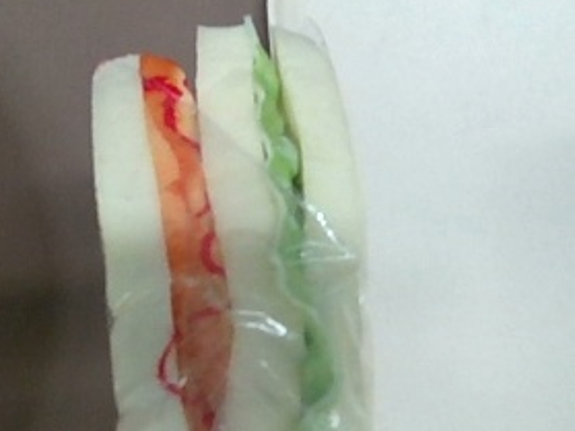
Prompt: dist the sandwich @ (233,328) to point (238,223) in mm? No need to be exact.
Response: roughly 16 millimetres

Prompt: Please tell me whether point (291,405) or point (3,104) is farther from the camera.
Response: point (3,104)

